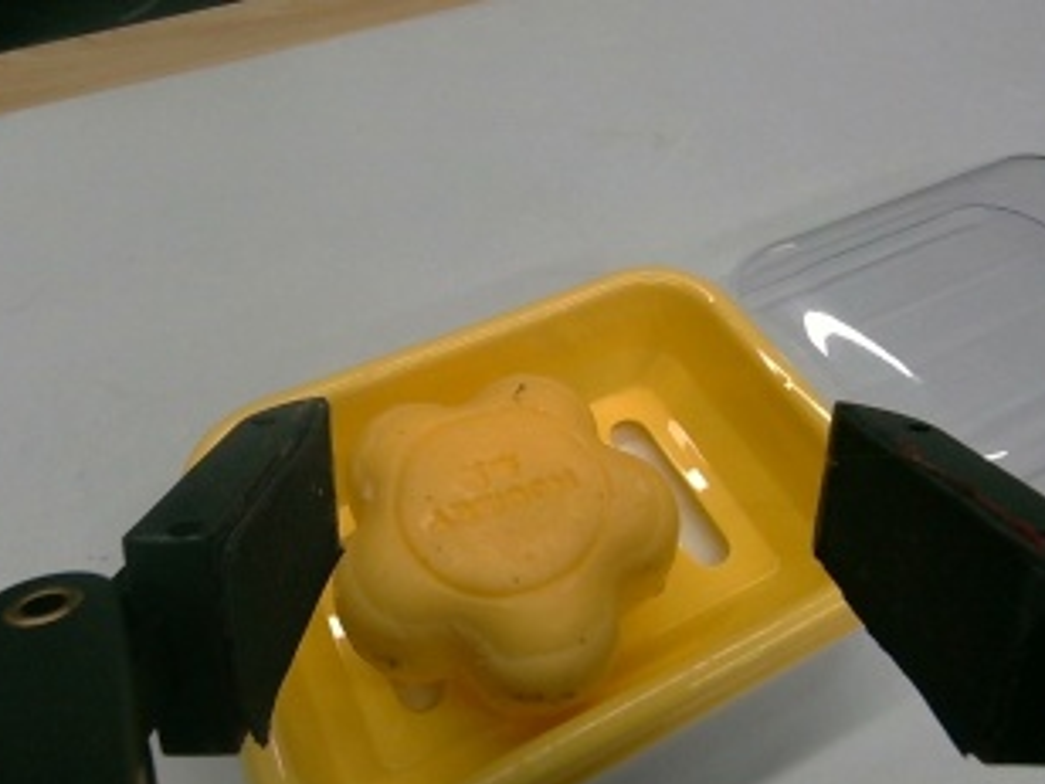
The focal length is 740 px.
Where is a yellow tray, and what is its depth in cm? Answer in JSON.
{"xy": [642, 337], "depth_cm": 18.5}
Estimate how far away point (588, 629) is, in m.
0.120
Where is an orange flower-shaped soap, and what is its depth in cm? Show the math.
Pixel: (514, 544)
Opposite edges: (501, 704), (513, 378)
Size in the image = √((513 - 501)² + (704 - 378)²) = 326 px
Actual size ≈ 6.0 cm
Distance from the camera = focal length × actual size / size in the image = 740 × 6.0 / 326 = 13.6 cm
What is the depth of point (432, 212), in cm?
24.5
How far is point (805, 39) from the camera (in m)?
0.312
